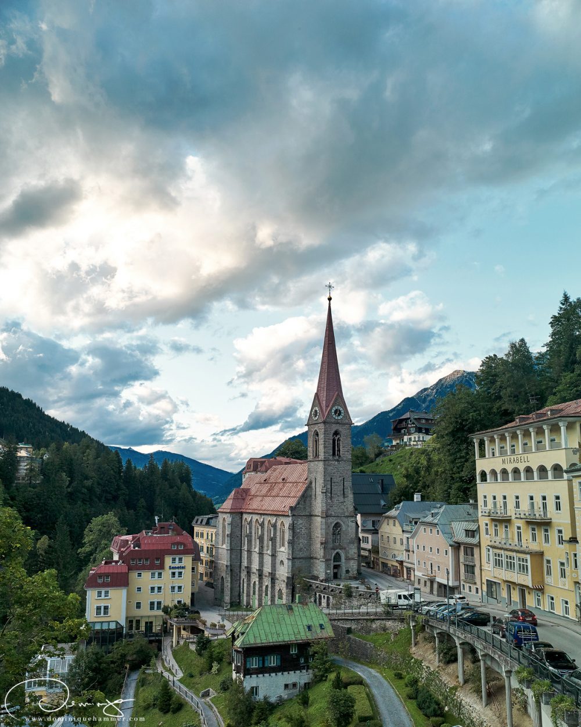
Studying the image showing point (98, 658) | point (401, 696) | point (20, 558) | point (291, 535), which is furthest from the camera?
point (291, 535)

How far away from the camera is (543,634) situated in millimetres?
33375

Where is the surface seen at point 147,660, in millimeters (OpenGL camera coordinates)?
(-13305, -27609, -56219)

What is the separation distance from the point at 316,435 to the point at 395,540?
50.3 ft

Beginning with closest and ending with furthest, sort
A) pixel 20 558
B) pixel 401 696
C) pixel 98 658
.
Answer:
pixel 20 558, pixel 401 696, pixel 98 658

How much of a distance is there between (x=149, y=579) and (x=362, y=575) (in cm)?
2326

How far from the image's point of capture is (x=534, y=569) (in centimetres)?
4044

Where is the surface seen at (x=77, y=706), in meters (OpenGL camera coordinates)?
(-6.62, -10.67, -18.81)

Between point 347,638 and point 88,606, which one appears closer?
point 347,638

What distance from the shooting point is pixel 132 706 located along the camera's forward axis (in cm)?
4819

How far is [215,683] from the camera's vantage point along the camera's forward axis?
45.6 metres

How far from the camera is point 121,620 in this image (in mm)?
62438

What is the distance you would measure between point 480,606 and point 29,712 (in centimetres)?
3396

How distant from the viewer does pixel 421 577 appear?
59719mm

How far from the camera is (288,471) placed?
2938 inches

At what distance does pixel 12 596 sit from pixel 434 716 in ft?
74.1

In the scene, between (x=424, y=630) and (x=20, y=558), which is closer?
(x=20, y=558)

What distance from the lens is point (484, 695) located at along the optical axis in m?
29.3

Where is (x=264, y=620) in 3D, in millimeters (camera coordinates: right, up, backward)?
(-1796, -17817, -42031)

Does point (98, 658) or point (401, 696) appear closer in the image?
point (401, 696)

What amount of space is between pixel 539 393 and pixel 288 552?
117 feet

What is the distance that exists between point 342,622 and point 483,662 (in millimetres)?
18535

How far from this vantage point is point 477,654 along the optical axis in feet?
100
